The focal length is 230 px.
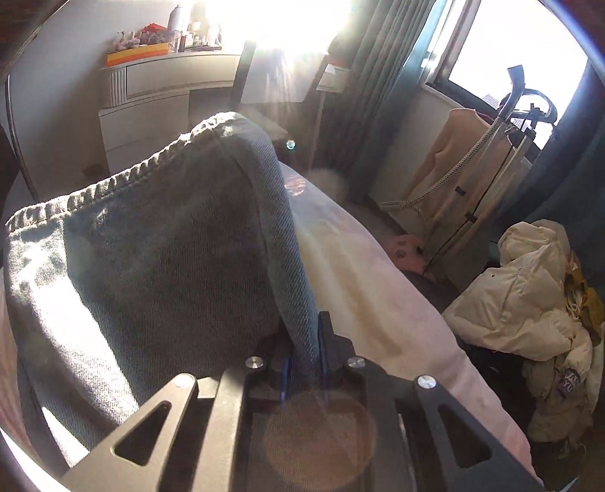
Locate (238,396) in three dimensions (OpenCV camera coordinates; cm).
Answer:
(-1.8, 4.0, 5.7)

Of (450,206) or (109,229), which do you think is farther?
(450,206)

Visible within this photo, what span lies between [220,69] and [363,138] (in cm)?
80.1

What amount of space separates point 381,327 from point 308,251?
85mm

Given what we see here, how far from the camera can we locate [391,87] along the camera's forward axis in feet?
2.75

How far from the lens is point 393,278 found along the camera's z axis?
7.92 inches

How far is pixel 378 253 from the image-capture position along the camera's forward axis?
0.700 ft

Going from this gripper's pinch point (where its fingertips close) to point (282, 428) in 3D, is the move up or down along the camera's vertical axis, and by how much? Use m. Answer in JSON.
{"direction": "down", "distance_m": 0.071}

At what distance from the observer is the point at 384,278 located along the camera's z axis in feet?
0.65

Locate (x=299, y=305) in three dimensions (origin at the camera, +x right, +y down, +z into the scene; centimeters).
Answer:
(-0.1, 1.8, 8.6)

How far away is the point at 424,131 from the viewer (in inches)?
35.41

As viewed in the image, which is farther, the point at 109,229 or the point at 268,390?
the point at 109,229

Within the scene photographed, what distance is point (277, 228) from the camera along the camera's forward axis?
8.9 centimetres

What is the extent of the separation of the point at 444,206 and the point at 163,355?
1.05 m

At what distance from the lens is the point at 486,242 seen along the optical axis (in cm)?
75.8

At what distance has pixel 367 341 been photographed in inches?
6.29

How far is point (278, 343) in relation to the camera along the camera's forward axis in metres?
0.09

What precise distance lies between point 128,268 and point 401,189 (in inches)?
49.14

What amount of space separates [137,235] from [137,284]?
2.7 cm

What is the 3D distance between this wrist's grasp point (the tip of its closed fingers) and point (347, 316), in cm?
5.1

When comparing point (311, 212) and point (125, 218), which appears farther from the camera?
point (311, 212)

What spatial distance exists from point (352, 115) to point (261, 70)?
709 mm

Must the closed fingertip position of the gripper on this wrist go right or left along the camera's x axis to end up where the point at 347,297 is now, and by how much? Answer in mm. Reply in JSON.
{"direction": "right", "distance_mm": 36}

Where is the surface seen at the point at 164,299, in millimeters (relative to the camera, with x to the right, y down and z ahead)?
(-73, 22, 107)

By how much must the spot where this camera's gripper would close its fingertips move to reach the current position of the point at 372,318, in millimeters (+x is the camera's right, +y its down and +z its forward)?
(56, 13, 41)

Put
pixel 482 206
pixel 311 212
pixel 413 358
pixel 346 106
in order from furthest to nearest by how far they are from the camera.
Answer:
pixel 346 106 → pixel 482 206 → pixel 311 212 → pixel 413 358

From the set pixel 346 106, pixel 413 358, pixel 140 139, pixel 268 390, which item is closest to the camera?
pixel 268 390
